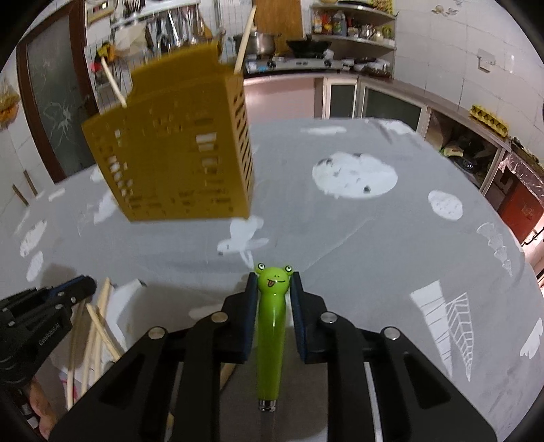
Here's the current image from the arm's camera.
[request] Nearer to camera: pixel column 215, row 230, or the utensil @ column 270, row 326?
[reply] The utensil @ column 270, row 326
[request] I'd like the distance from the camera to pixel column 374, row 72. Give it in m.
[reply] 1.198 meters
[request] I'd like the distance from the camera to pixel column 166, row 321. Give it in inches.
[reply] 5.1 inches
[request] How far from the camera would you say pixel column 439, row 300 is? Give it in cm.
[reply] 12.0 centimeters
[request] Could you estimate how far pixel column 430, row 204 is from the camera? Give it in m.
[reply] 0.193 meters
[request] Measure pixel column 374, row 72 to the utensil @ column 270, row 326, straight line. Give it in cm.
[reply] 184.7 centimeters
